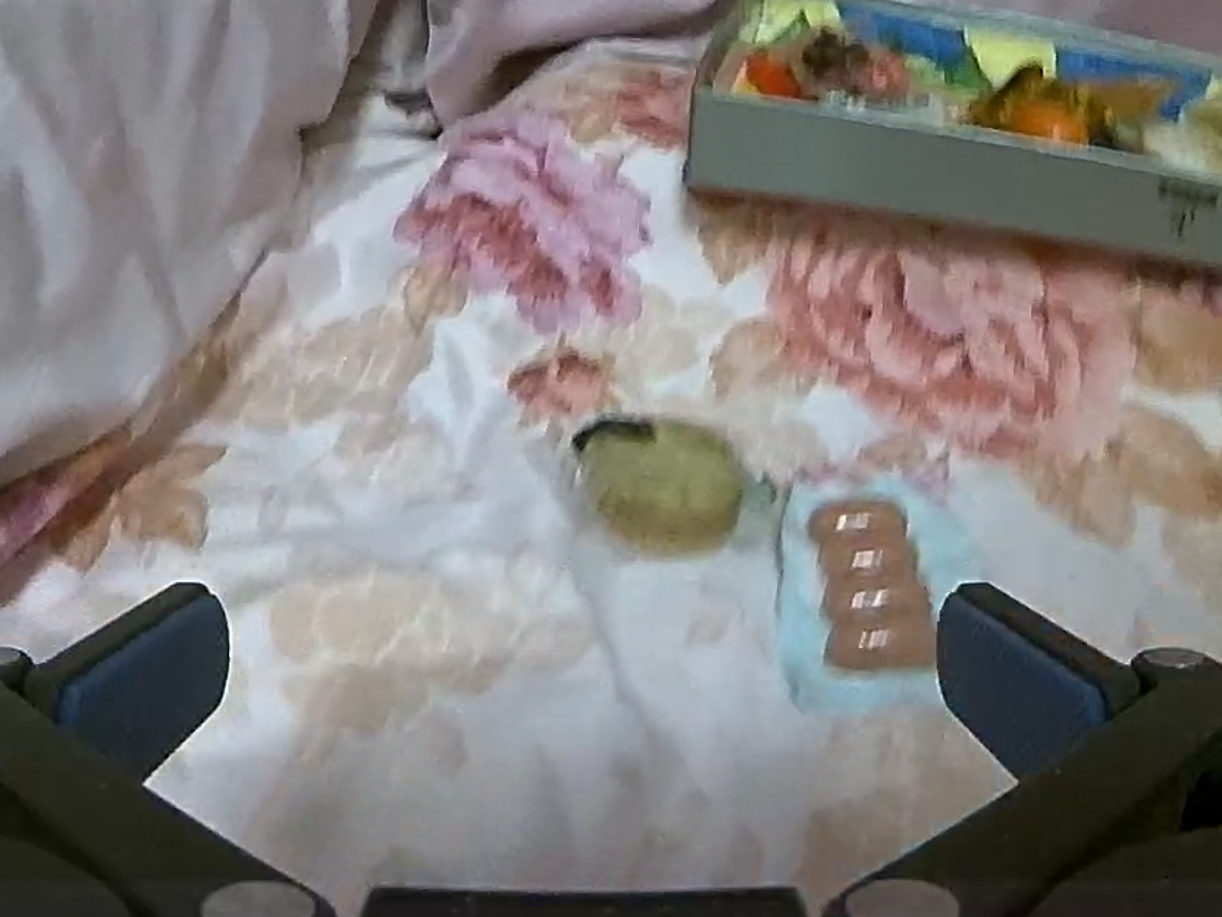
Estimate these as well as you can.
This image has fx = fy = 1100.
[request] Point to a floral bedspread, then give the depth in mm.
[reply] (426, 638), 276 millimetres
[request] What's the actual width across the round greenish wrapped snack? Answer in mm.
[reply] 52 millimetres
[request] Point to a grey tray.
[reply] (1087, 202)
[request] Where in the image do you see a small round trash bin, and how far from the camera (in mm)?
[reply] I can't spot any small round trash bin.
